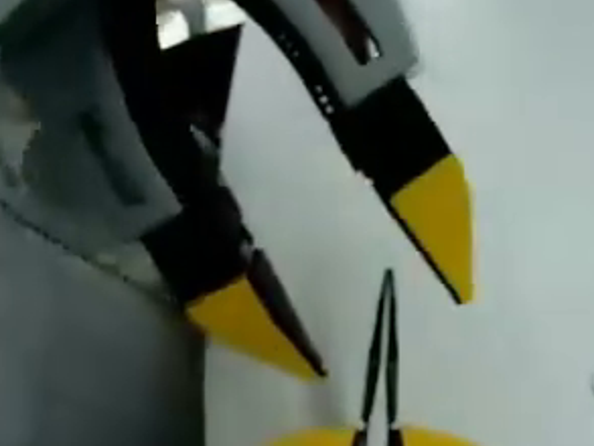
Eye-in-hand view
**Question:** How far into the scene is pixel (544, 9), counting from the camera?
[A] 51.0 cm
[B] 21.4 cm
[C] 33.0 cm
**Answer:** [C]

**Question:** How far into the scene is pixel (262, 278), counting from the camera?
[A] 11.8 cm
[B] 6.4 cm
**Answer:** [A]

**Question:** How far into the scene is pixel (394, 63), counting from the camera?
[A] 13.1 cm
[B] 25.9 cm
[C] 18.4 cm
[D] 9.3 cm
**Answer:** [D]

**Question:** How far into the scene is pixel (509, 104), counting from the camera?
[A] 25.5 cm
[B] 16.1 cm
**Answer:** [A]

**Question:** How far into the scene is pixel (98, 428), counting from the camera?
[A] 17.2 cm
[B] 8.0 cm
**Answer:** [A]

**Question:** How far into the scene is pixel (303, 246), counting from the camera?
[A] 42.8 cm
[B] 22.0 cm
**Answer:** [B]

